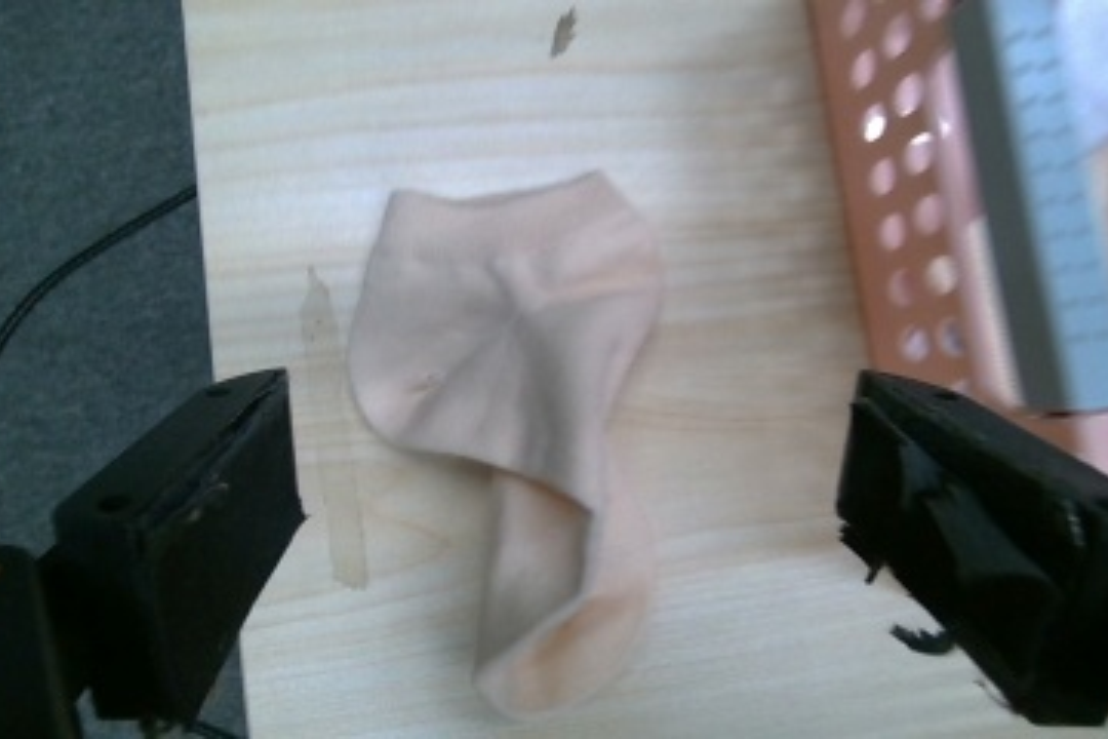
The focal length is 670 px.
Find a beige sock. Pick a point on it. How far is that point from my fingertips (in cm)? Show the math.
Where the fingertips would meet: pixel (567, 414), depth ≈ 11.4 cm
Beige sock: pixel (509, 306), depth ≈ 19.3 cm
Forward = object depth − fingertip depth = 19.3 − 11.4 = 7.9 cm
Right of the fingertips ≈ -1.0 cm
Down from the fingertips ≈ -2.6 cm
Total distance = √(forward² + right² + down²) = √(7.9² + (-1.0)² + (-2.6)²) = 8.4 cm
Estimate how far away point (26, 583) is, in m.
0.060
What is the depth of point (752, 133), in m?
0.200
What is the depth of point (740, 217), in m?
0.198
